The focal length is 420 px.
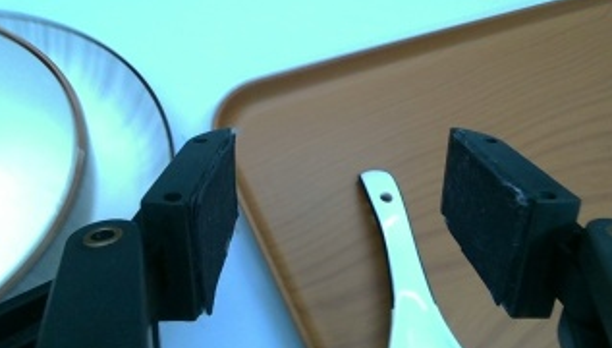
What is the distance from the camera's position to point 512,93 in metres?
0.253

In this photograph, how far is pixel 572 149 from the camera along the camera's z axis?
0.238 metres

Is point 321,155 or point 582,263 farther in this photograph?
point 321,155

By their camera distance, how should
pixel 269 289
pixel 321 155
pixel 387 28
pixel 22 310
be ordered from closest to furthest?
pixel 22 310 < pixel 269 289 < pixel 321 155 < pixel 387 28

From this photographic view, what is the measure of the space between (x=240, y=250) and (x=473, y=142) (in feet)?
0.380

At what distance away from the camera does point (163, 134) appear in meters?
0.181

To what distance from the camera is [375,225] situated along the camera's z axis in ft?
0.644

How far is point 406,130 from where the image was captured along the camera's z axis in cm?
22.6

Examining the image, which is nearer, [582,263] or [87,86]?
[582,263]

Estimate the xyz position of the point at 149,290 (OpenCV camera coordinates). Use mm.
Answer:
(-25, 18, 67)

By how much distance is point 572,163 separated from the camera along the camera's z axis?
0.765 ft

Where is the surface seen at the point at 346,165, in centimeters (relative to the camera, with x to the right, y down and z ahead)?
(2.0, -0.4, 20.9)

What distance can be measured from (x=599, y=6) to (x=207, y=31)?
0.302 meters

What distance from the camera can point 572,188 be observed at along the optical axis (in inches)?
8.83

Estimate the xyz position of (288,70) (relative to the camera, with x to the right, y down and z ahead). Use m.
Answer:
(-0.009, -0.055, 0.221)

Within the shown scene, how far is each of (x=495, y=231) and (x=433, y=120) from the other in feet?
0.510

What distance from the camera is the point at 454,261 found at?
7.58 inches

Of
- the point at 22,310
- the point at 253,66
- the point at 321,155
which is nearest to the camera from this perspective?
the point at 22,310

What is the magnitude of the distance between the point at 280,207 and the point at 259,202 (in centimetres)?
1.0

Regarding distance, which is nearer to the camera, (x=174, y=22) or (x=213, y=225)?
(x=213, y=225)

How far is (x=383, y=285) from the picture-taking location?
0.600ft

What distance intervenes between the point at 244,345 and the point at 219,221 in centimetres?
9.3

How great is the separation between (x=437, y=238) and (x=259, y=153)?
0.307 feet
